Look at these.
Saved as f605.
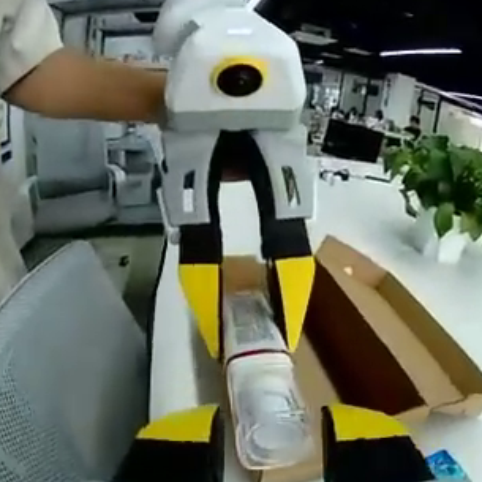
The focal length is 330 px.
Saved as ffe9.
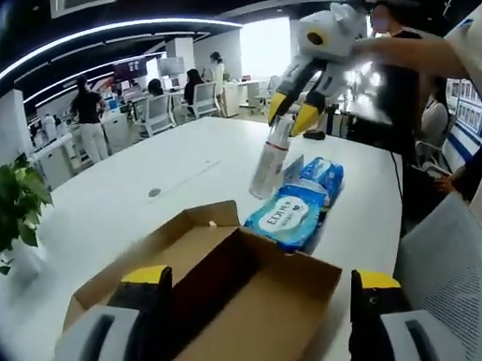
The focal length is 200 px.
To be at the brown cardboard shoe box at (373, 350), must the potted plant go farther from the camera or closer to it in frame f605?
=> closer
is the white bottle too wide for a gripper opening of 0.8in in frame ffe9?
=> yes
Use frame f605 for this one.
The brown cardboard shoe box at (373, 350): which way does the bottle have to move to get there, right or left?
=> right
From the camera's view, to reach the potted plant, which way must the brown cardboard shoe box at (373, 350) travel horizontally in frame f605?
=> right
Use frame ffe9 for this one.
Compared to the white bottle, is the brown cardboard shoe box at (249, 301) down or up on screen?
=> down
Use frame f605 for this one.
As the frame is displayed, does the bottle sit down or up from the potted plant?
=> down
